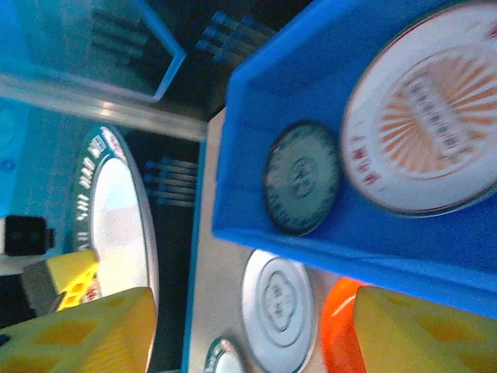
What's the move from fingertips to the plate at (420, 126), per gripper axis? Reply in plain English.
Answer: 14.7 cm to the right, 0.5 cm up and 19.3 cm forward in the gripper frame.
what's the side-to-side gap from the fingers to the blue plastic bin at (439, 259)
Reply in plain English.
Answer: For the blue plastic bin at (439, 259): 15.1 cm to the right.
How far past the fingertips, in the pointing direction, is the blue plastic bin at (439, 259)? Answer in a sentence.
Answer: It's 12.5 cm.
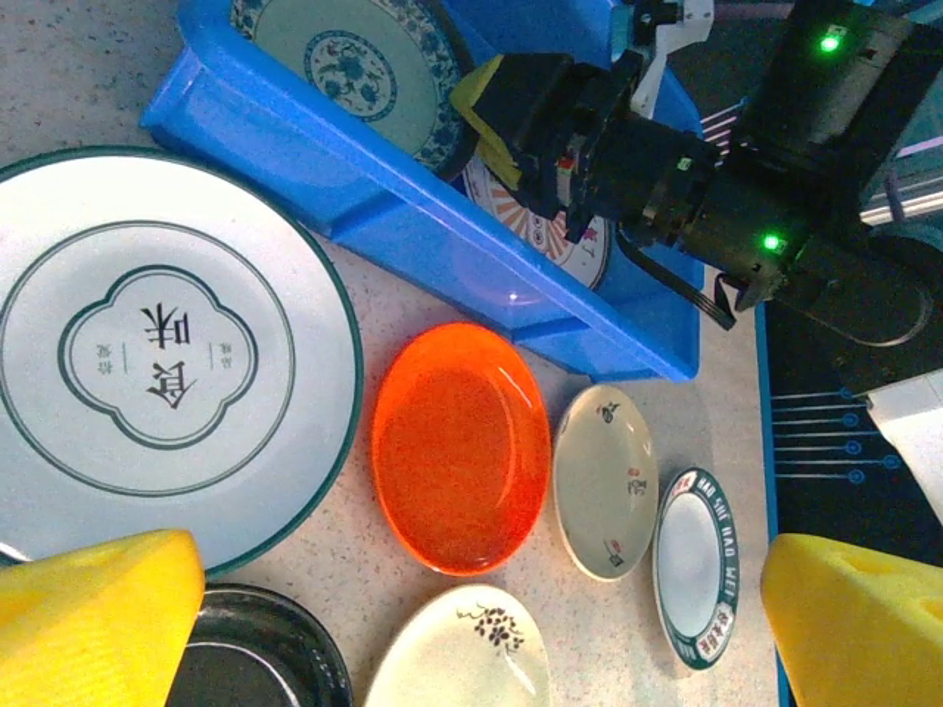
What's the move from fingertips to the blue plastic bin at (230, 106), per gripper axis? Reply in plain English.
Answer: 9.6 cm to the left, 5.8 cm up and 16.6 cm forward in the gripper frame.
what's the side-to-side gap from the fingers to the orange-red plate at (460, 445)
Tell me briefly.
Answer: For the orange-red plate: 1.2 cm to the left.
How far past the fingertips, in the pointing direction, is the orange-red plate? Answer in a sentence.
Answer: It's 22.9 cm.
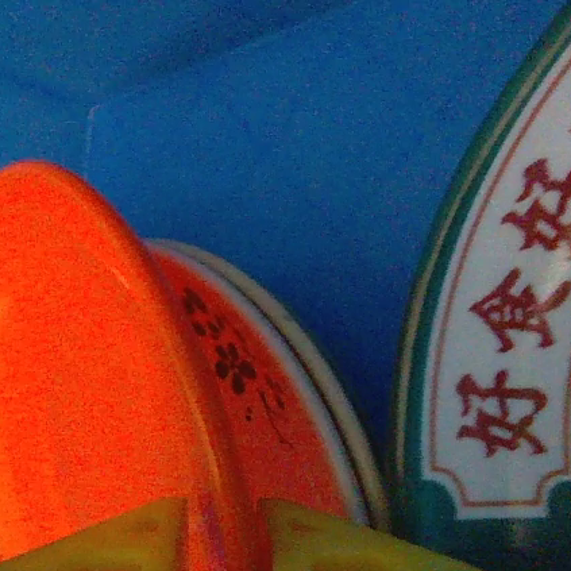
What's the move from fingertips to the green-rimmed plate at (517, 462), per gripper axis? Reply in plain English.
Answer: 4.4 cm to the right, 1.9 cm up and 0.6 cm back in the gripper frame.
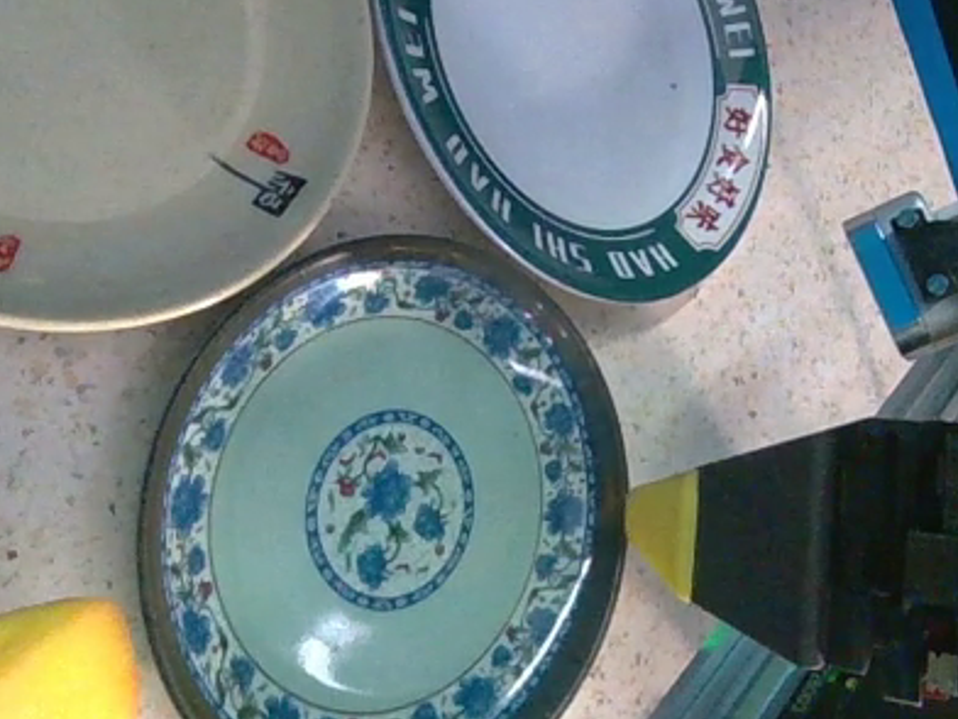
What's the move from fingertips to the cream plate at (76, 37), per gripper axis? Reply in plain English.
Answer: 11.8 cm to the left, 2.8 cm up and 15.6 cm forward in the gripper frame.
